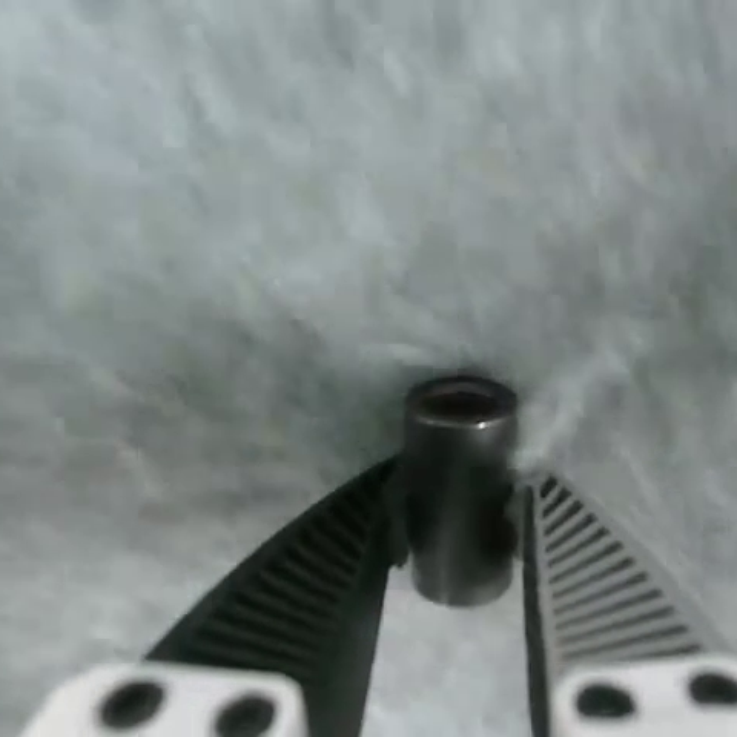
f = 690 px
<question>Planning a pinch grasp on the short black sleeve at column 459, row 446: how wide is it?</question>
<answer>Approximately 1.9 cm</answer>
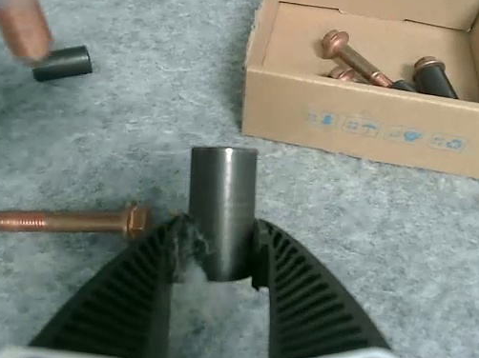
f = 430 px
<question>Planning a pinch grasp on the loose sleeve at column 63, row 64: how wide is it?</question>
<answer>Approximately 1.8 cm</answer>
